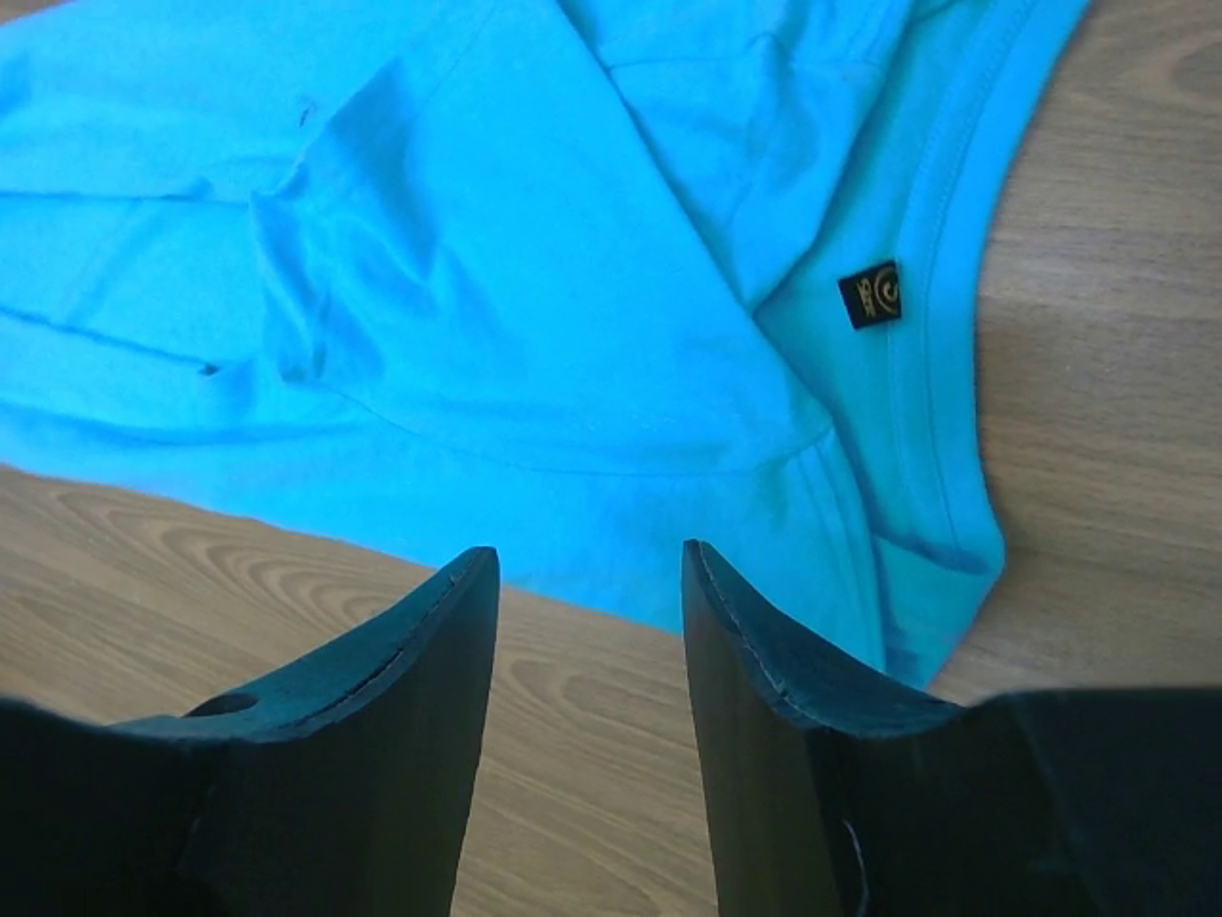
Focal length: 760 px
the cloth @ <417, 281> distance from lens (meters): 0.28
the small dark label @ <871, 291> to the cloth @ <417, 281> dist (meters): 0.16
